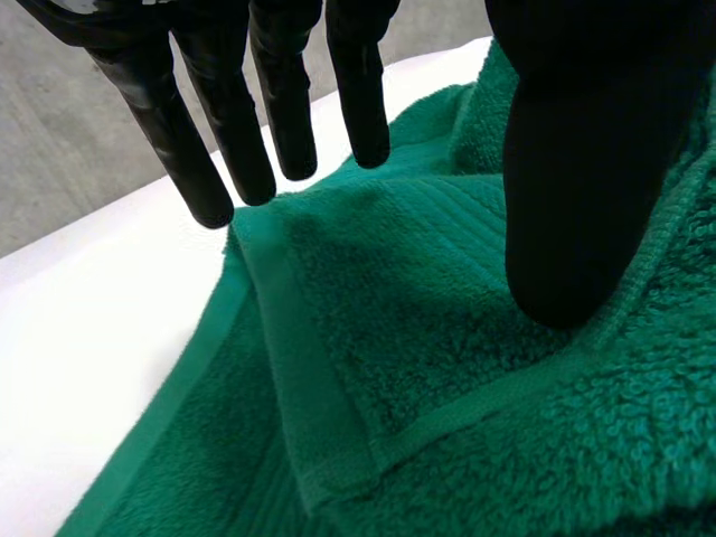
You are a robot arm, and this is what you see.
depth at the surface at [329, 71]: 792 millimetres
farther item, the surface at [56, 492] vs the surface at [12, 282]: The surface at [12, 282]
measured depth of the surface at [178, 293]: 269 millimetres
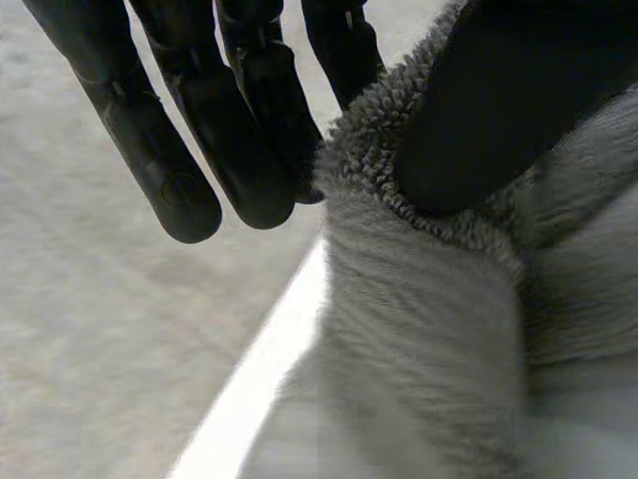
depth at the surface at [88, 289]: 439 millimetres
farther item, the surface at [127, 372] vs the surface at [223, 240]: The surface at [223, 240]
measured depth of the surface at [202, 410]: 451 millimetres
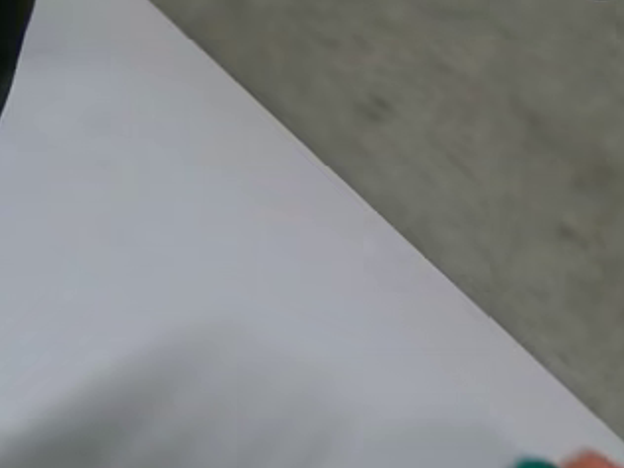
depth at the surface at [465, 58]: 676 millimetres
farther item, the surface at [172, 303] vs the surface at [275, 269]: The surface at [275, 269]
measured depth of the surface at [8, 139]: 417 millimetres
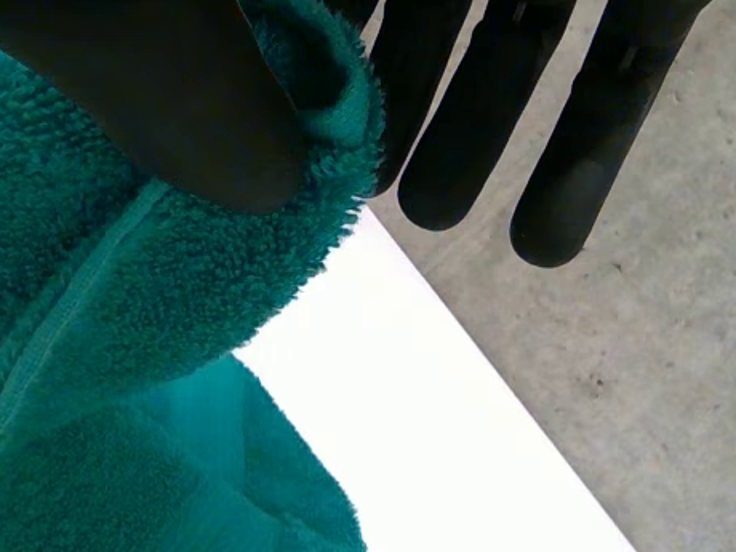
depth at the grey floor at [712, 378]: 590 millimetres
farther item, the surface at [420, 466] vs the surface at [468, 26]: The surface at [468, 26]
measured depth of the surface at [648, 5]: 110 millimetres
